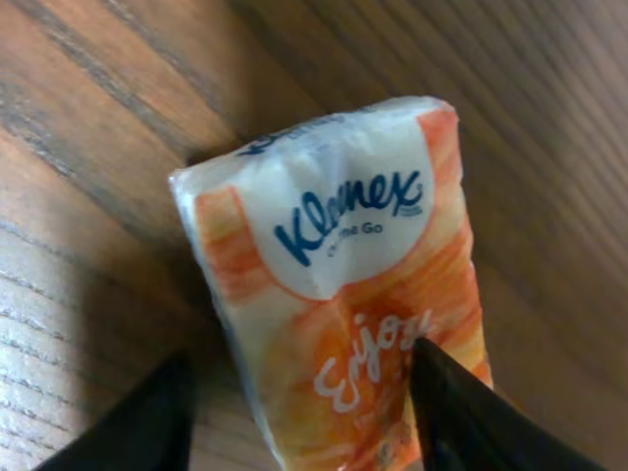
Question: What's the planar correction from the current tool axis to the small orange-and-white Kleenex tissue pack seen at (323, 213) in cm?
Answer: 0.6 cm to the right, then 4.2 cm up

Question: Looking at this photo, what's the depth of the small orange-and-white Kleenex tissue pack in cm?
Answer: approx. 7.4 cm

